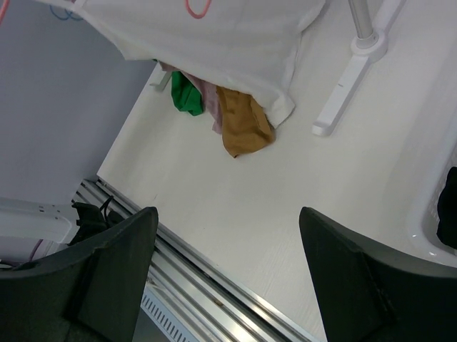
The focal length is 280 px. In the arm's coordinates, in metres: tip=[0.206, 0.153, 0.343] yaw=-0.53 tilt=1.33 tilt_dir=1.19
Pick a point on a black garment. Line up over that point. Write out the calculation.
Black garment: at (446, 233)
Spot straight below the gripper: (347, 266)
Offset right in the image ≈ 0.120 m
Offset up in the image ≈ 0.019 m
Image right, in the arm's axes = (cos(yaw), sin(yaw)) = (cos(-0.53), sin(-0.53)) = (0.863, -0.506)
Image up, in the arm's axes = (-sin(yaw), cos(yaw)) = (0.506, 0.863)
Move = offset right × image right + offset up × image up = 0.120 × (0.863, -0.506) + 0.019 × (0.506, 0.863) = (0.113, -0.044) m
Target = tip + move = (0.206, 0.153) + (0.113, -0.044) = (0.319, 0.109) m
Length of the move = √(0.113² + (-0.044)²) = 0.121 m
Already lined up (within 0.02 m)? 0.121 ≥ 0.02, so no
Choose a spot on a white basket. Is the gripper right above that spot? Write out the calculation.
White basket: at (423, 221)
Spot straight below the gripper: (347, 266)
Offset right in the image ≈ 0.101 m
Offset up in the image ≈ 0.031 m
Image right, in the arm's axes = (cos(yaw), sin(yaw)) = (cos(-0.53), sin(-0.53)) = (0.863, -0.506)
Image up, in the arm's axes = (-sin(yaw), cos(yaw)) = (0.506, 0.863)
Move = offset right × image right + offset up × image up = 0.101 × (0.863, -0.506) + 0.031 × (0.506, 0.863) = (0.103, -0.024) m
Target = tip + move = (0.206, 0.153) + (0.103, -0.024) = (0.309, 0.129) m
Length of the move = √(0.103² + (-0.024)²) = 0.106 m
Lined up (within 0.02 m)? 0.106 ≥ 0.02, so no
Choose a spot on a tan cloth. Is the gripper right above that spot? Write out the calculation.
Tan cloth: at (248, 132)
Spot straight below the gripper: (347, 266)
Offset right in the image ≈ -0.141 m
Offset up in the image ≈ 0.265 m
Image right, in the arm's axes = (cos(yaw), sin(yaw)) = (cos(-0.53), sin(-0.53)) = (0.863, -0.506)
Image up, in the arm's axes = (-sin(yaw), cos(yaw)) = (0.506, 0.863)
Move = offset right × image right + offset up × image up = -0.141 × (0.863, -0.506) + 0.265 × (0.506, 0.863) = (0.012, 0.300) m
Target = tip + move = (0.206, 0.153) + (0.012, 0.300) = (0.218, 0.453) m
Length of the move = √(0.012² + 0.300²) = 0.300 m
Lined up (within 0.02 m)? 0.300 ≥ 0.02, so no
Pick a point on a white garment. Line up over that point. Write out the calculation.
White garment: at (241, 48)
Spot straight below the gripper: (347, 266)
Offset right in the image ≈ -0.087 m
Offset up in the image ≈ 0.351 m
Image right, in the arm's axes = (cos(yaw), sin(yaw)) = (cos(-0.53), sin(-0.53)) = (0.863, -0.506)
Image up, in the arm's axes = (-sin(yaw), cos(yaw)) = (0.506, 0.863)
Move = offset right × image right + offset up × image up = -0.087 × (0.863, -0.506) + 0.351 × (0.506, 0.863) = (0.103, 0.347) m
Target = tip + move = (0.206, 0.153) + (0.103, 0.347) = (0.309, 0.500) m
Length of the move = √(0.103² + 0.347²) = 0.362 m
Already lined up (within 0.02 m)? 0.362 ≥ 0.02, so no
